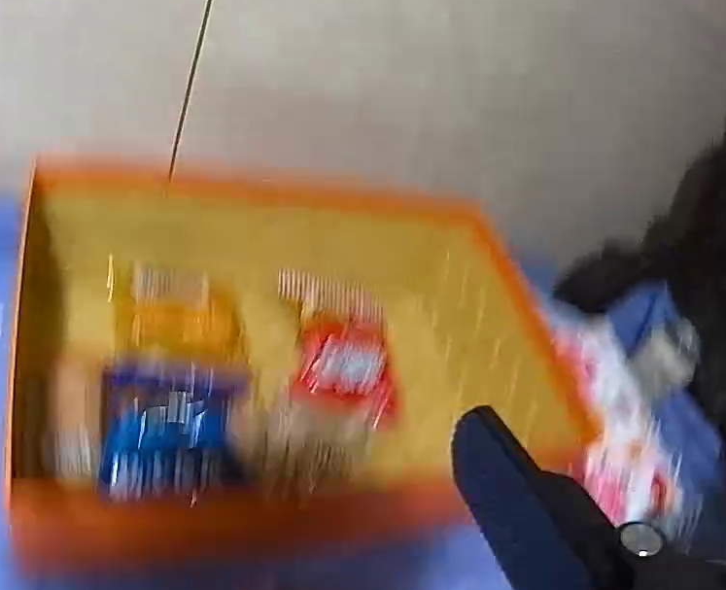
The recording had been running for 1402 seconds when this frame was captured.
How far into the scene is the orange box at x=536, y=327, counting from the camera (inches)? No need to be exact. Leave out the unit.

16

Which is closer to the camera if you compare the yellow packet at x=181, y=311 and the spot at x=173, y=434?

spot at x=173, y=434

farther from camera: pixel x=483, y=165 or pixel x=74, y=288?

pixel x=483, y=165

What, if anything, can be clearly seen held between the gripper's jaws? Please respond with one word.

Nothing

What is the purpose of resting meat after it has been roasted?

To help it retain its juices

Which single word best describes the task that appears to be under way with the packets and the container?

Sorting

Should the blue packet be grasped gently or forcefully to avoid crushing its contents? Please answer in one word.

Gently

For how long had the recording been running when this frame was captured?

The recording had been running for 1402 seconds.

